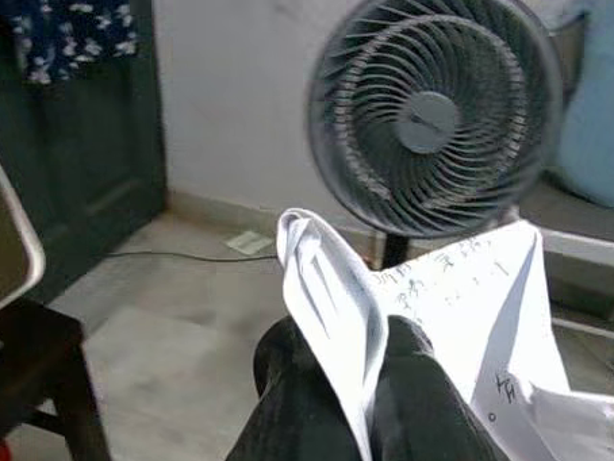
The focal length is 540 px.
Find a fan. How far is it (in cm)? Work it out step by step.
Pixel: (436, 87)
Edges: (314, 159), (556, 59)
Size in the image = sqrt((556 - 314)**2 + (159 - 59)**2) = 262 px
True size ~ 25.6 cm
Distance from the camera = focal length * true size / size in the image = 540 * 25.6 / 262 = 52.8 cm
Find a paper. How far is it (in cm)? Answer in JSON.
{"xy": [475, 294], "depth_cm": 12.5}
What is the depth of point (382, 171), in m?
0.597
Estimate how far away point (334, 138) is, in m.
0.591
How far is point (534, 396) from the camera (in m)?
0.117
